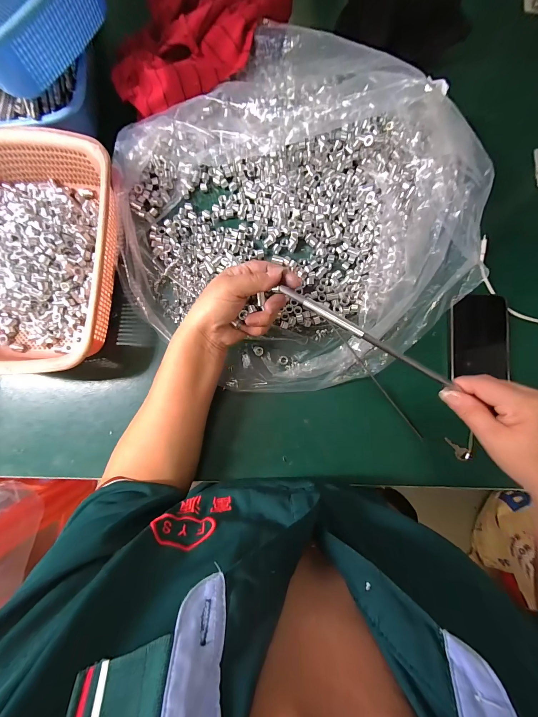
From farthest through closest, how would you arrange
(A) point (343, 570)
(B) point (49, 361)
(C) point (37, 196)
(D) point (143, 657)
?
1. (C) point (37, 196)
2. (B) point (49, 361)
3. (A) point (343, 570)
4. (D) point (143, 657)

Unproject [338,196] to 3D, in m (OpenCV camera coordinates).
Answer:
(0.100, -0.233, 0.407)

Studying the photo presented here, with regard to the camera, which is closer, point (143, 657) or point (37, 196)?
point (143, 657)

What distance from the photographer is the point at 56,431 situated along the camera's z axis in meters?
0.383

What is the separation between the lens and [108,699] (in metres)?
0.117

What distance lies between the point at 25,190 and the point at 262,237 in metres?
0.337

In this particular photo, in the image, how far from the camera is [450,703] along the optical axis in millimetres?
130

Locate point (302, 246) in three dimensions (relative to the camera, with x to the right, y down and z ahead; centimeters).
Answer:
(4.8, -16.3, 41.4)

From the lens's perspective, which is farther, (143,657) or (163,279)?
(163,279)

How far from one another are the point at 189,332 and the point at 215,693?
262 mm

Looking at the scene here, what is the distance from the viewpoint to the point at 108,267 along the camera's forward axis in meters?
0.377

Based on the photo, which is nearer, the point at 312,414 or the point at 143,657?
the point at 143,657

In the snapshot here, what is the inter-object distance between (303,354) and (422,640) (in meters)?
0.288

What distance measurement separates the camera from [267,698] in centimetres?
12.9

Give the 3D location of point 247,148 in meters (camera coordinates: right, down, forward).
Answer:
(-0.030, -0.299, 0.404)

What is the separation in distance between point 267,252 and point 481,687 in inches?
16.79

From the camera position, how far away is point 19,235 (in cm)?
35.4

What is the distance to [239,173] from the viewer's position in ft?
1.353

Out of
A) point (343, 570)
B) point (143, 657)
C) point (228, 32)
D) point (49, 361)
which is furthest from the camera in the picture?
point (228, 32)

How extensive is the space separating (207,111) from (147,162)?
106 millimetres

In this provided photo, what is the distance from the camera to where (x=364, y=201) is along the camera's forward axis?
0.403 m

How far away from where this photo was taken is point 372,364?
38.8 centimetres

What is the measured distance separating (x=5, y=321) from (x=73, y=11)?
0.369 metres
